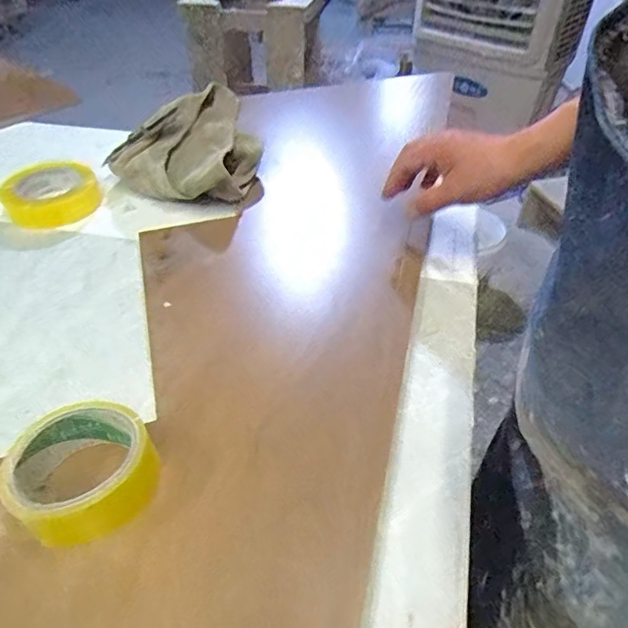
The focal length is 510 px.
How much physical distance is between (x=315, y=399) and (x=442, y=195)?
0.245 meters

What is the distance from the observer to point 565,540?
1.460ft

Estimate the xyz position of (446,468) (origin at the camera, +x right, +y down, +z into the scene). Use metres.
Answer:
(0.105, 0.123, 0.394)

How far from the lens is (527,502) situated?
505 millimetres

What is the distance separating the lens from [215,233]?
640 millimetres

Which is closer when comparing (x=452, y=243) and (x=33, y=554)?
(x=33, y=554)

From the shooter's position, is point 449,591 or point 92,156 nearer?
point 449,591

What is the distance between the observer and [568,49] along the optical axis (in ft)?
7.463

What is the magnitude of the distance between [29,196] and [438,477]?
63.5 cm

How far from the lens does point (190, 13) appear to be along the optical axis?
2158mm

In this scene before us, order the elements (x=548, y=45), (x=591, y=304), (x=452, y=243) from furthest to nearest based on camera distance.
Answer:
(x=548, y=45) → (x=452, y=243) → (x=591, y=304)

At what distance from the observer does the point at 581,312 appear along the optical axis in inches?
8.91

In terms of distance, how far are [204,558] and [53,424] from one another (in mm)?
148

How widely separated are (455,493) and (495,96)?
233.1 centimetres

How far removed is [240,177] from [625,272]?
1.866 feet

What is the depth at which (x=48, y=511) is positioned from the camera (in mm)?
319

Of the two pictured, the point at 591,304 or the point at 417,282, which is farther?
the point at 417,282

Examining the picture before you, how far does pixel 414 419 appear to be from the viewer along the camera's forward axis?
0.428m

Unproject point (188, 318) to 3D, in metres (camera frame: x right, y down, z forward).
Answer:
(-0.129, 0.005, 0.526)

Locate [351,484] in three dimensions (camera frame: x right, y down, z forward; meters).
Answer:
(0.029, 0.131, 0.383)

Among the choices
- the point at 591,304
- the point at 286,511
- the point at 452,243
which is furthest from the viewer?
the point at 452,243

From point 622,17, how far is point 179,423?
1.249 ft

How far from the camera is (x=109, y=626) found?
1.000ft
